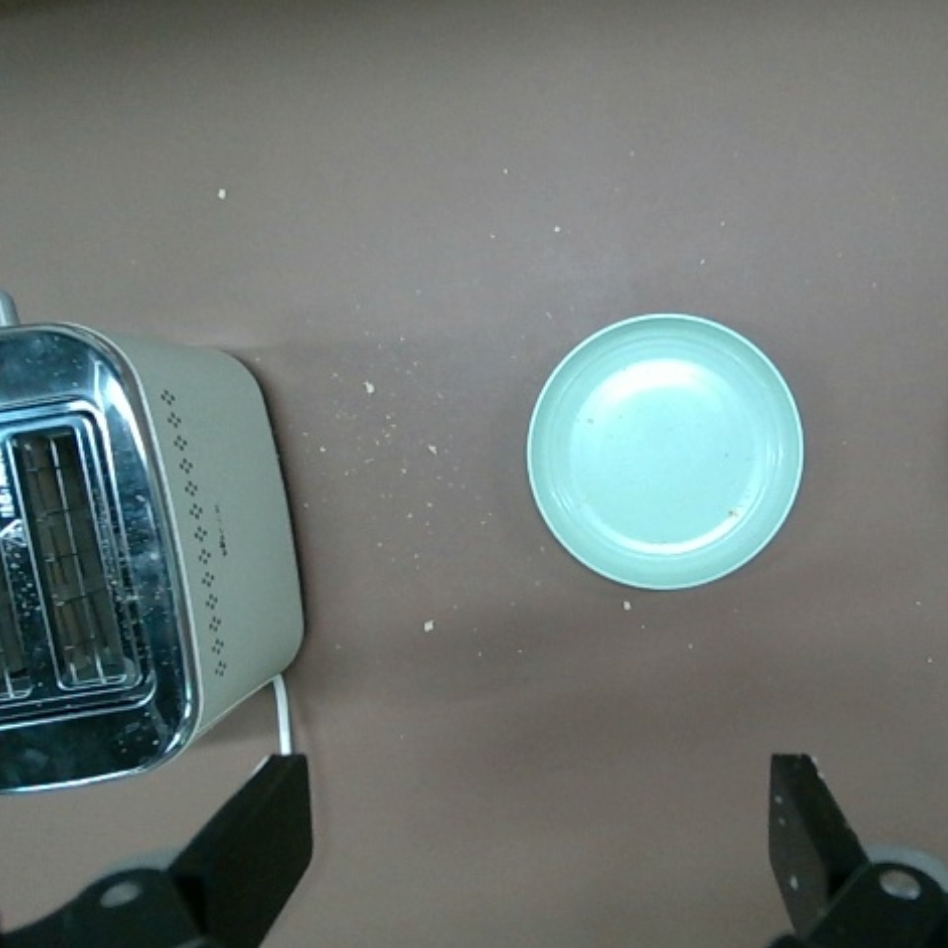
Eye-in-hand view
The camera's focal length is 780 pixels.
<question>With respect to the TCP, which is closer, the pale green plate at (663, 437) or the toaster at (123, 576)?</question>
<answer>toaster</answer>
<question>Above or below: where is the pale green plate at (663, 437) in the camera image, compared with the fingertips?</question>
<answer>above</answer>
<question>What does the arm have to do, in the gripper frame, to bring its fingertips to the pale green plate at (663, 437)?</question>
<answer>6.2 cm to the right, 5.4 cm up and 41.7 cm forward</answer>
